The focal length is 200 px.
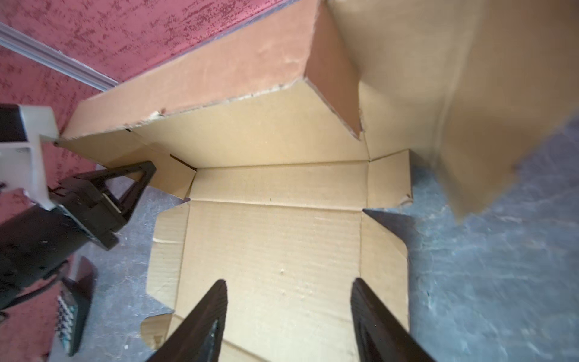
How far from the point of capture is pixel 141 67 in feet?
1.88

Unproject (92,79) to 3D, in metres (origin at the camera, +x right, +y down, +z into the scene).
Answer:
(-0.583, -0.272, 0.610)

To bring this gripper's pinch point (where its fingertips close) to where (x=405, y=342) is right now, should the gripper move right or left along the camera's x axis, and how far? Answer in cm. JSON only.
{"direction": "right", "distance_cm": 3.6}

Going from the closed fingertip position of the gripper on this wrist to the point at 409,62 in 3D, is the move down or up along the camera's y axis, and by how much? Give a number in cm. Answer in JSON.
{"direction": "up", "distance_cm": 10.4}

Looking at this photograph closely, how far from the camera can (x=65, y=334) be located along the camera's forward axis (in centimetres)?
44.6

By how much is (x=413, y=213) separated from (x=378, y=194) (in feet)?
0.11

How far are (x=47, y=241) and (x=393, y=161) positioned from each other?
327 millimetres

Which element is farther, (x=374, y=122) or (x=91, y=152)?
(x=91, y=152)

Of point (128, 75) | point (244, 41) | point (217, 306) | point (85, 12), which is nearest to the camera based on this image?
point (217, 306)

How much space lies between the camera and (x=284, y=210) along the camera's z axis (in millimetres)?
247

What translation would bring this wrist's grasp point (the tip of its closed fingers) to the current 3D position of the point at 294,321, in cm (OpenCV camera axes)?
(1.0, 9.5, 12.3)

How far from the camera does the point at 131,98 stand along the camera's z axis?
158 millimetres

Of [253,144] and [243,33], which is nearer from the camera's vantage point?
[243,33]

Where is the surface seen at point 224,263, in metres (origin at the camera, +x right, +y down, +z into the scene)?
(-0.084, 0.112, 0.278)

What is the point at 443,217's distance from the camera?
0.18 meters

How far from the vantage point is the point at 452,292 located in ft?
0.54

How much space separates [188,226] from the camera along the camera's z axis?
33.0 cm

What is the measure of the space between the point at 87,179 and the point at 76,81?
2.032 ft

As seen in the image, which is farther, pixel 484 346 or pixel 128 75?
pixel 128 75

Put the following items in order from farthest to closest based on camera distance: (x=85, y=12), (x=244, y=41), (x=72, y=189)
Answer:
(x=85, y=12)
(x=72, y=189)
(x=244, y=41)

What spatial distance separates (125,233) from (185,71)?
44.7cm

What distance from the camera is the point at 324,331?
0.20 m

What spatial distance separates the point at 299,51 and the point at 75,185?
252mm

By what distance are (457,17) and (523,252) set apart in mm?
170

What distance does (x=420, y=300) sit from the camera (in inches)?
6.84

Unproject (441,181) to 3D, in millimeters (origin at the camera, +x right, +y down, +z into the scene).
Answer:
(133, 5, 175)

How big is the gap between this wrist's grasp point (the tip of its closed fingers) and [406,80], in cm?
12.3
